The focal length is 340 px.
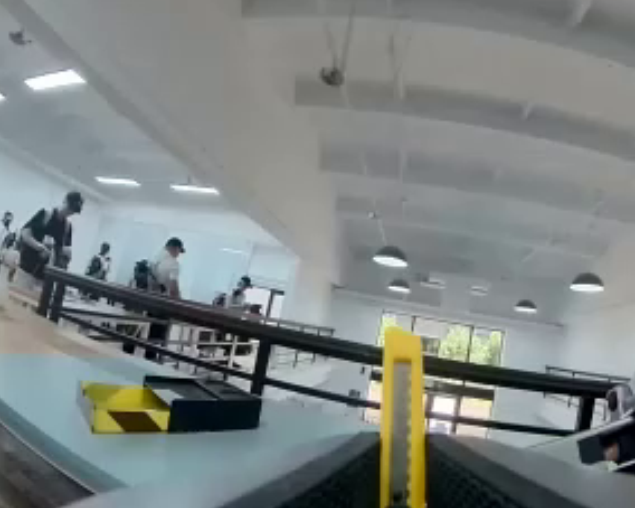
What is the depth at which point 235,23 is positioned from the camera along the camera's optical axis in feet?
9.587

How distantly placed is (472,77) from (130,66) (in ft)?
10.111

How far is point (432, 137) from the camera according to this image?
4.112 metres

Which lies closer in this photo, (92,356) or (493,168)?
(92,356)

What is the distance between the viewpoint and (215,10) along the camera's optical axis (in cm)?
265.3

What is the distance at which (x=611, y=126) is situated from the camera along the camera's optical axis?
2.805 meters

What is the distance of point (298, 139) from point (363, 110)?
42.58 inches

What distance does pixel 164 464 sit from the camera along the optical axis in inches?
23.06

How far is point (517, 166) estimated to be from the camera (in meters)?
3.994

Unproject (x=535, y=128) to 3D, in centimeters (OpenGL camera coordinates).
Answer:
(244.2, 152.3, -327.1)

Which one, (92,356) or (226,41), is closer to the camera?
(92,356)

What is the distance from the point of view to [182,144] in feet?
9.642

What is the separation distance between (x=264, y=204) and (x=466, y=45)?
2.935m

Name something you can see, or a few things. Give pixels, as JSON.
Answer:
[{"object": "knife", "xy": [399, 459]}]

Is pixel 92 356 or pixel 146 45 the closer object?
pixel 92 356

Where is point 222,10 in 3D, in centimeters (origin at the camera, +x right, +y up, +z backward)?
(-92.3, 212.7, -271.3)

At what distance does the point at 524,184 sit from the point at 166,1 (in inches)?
183.79

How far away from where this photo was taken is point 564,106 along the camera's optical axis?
2902mm
